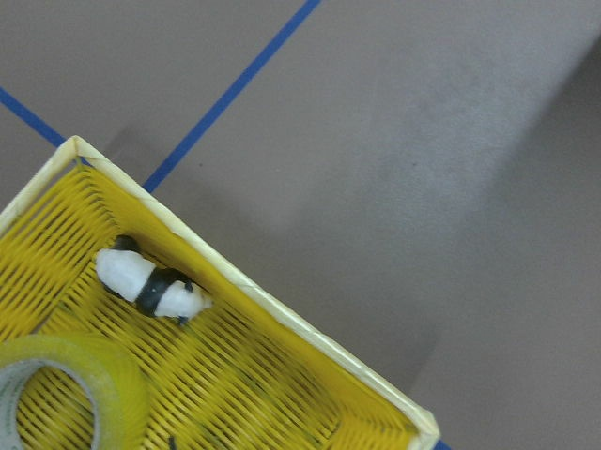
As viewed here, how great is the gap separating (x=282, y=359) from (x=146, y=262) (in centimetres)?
11.8

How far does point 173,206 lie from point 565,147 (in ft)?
1.06

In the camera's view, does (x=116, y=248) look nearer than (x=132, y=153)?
Yes

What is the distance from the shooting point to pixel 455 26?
1.242 feet

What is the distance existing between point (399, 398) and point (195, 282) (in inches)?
6.39

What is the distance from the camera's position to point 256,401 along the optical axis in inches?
12.07

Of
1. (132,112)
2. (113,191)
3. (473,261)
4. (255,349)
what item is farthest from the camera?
(132,112)

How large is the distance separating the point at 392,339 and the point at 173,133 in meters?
0.24

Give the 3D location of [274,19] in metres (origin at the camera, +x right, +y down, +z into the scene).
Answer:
(-0.023, -0.179, 0.379)

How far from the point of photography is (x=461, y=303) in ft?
1.09

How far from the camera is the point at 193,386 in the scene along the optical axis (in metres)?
0.31

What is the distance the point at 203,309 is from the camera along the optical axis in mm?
323

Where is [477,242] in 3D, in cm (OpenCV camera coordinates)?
(13.9, 1.5, 34.1)

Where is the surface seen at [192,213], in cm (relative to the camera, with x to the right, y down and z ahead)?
(-8.6, -0.8, 34.4)

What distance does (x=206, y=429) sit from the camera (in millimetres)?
304

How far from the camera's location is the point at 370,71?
370mm

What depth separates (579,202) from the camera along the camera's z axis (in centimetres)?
34.8

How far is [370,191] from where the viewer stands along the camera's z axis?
1.144 feet

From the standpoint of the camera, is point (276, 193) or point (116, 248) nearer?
point (116, 248)

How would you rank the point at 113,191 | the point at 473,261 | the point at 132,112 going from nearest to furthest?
the point at 113,191 → the point at 473,261 → the point at 132,112

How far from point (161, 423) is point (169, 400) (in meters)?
0.01

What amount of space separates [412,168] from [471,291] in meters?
0.11

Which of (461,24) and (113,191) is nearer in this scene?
(113,191)
